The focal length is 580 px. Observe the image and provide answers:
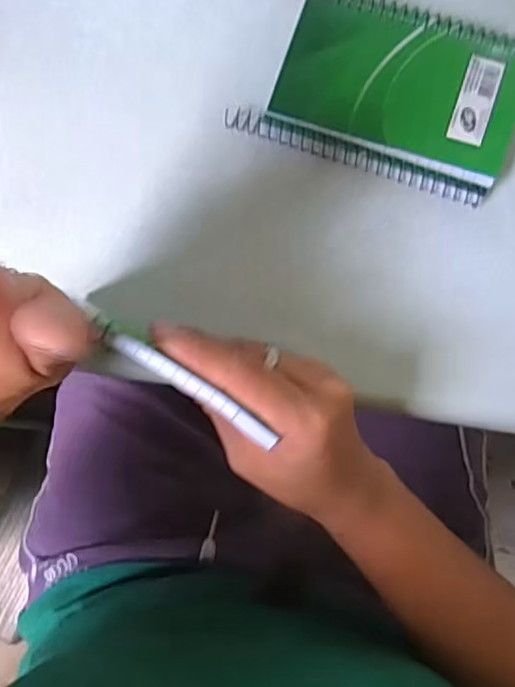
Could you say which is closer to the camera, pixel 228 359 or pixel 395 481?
pixel 228 359

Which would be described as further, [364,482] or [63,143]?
[63,143]

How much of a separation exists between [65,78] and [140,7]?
61 millimetres

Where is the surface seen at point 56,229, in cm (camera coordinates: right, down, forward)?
(-11.9, -6.6, 33.2)

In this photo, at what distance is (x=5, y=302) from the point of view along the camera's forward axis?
17.8 centimetres

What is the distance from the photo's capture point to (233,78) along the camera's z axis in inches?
13.22

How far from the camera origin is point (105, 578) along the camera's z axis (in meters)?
0.395

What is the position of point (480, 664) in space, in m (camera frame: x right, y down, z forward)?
(0.109, 0.160, 0.292)

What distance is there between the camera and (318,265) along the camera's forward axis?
0.329 m

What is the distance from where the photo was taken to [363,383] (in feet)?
1.062

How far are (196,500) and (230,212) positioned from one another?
0.214 m

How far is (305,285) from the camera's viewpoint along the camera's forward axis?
328 millimetres

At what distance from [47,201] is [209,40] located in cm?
13.3

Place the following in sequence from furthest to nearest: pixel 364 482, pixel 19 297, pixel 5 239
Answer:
pixel 5 239 → pixel 364 482 → pixel 19 297

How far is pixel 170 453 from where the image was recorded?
0.432 m

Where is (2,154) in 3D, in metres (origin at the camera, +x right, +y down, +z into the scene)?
(-0.152, -0.111, 0.334)

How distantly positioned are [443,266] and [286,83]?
13.5cm

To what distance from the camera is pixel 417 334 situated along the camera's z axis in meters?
0.330

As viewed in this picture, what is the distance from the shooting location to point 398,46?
33.3 centimetres

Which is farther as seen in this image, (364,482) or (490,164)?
(490,164)

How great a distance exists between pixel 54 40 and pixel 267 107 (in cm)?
13.6

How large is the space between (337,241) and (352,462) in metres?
0.125

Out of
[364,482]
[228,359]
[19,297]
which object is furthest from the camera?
[364,482]
